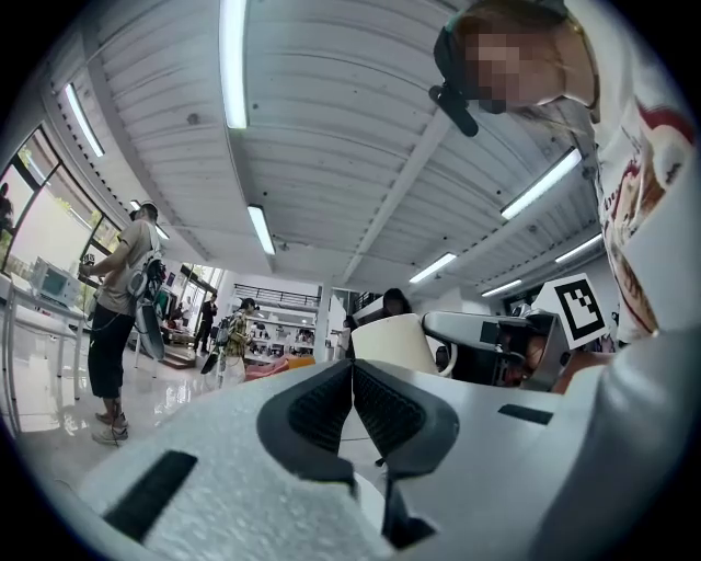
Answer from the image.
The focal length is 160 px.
Need depth of pixel <370, 141> from the camera. 1.42 m
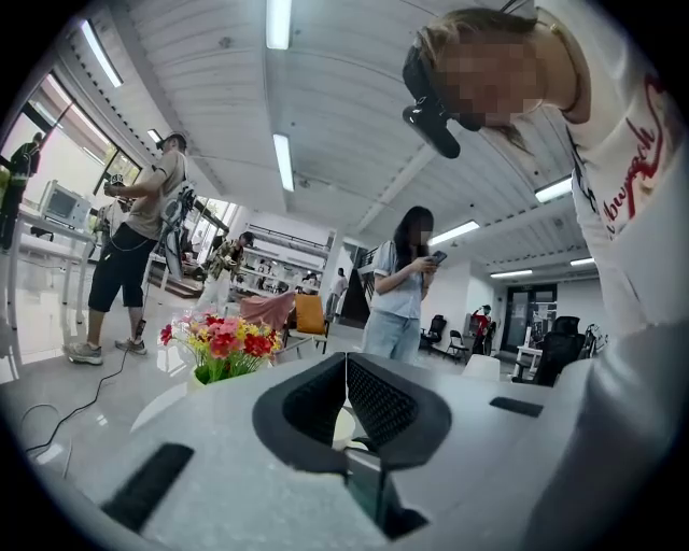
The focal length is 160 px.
Need depth of pixel <361, 236> from the camera. 4.45 m
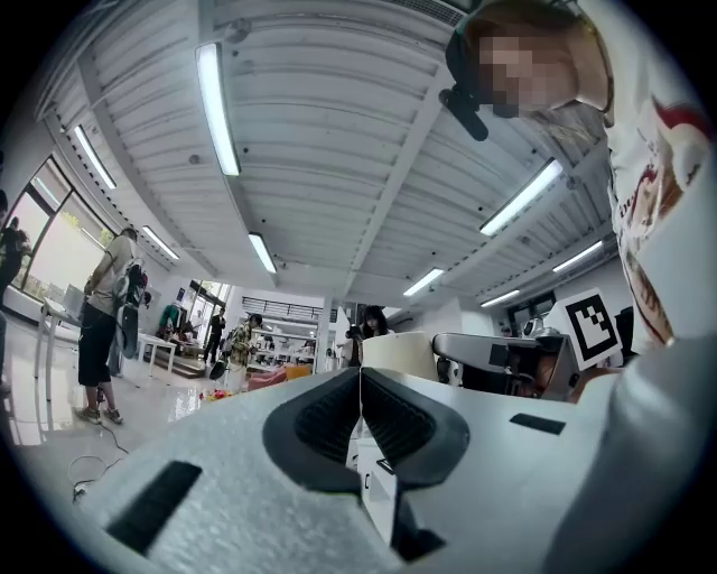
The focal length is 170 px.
Need depth of pixel <210, 257> from the camera. 3.45 m
